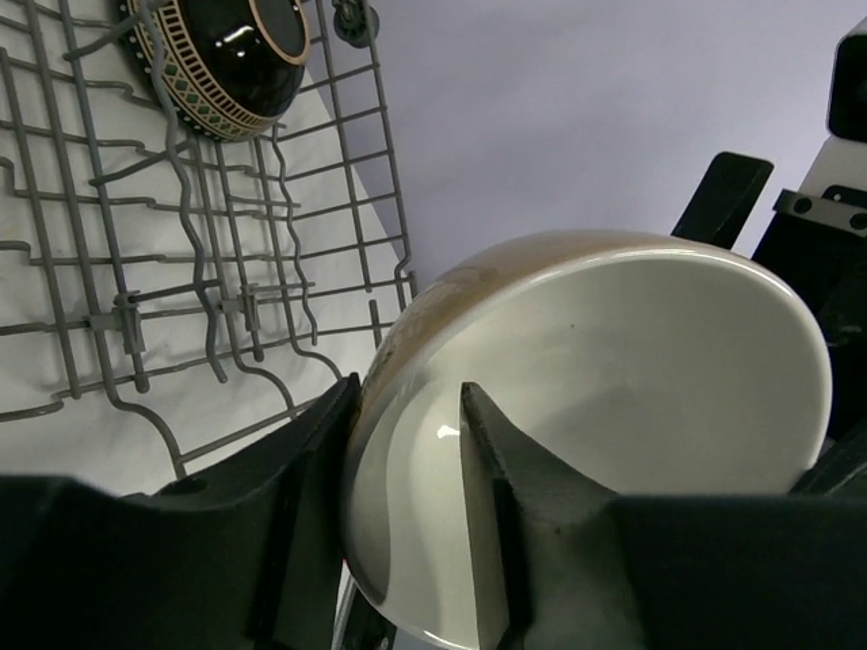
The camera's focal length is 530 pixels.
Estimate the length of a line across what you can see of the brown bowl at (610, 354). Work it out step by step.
True size ≈ 10.7 cm
Edges: (344, 524), (790, 289)
Apparent size = √((790 - 344)² + (524 - 289)²) = 504 px
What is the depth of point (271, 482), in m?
0.076
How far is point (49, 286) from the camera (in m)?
0.230
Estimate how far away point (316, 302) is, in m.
0.413
